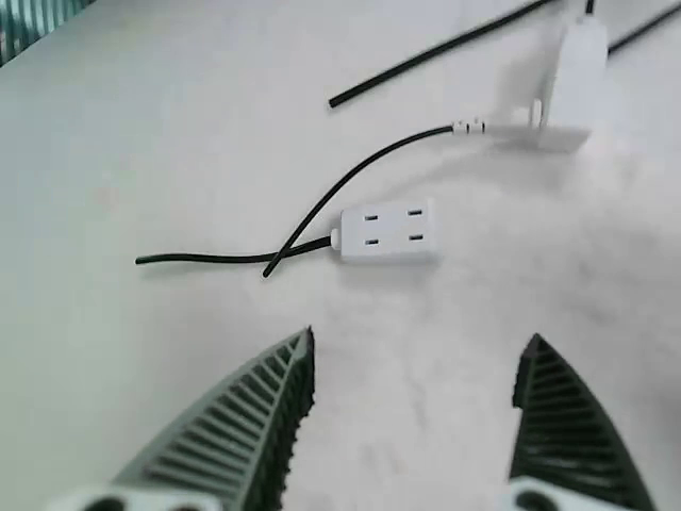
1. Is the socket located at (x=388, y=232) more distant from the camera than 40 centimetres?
No.
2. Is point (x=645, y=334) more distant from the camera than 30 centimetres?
No.
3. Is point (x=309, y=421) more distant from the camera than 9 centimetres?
Yes.
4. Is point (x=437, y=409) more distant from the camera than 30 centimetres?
No.
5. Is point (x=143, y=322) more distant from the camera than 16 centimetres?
Yes.
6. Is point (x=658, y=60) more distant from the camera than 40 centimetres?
No.
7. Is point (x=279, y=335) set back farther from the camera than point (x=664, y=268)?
Yes.
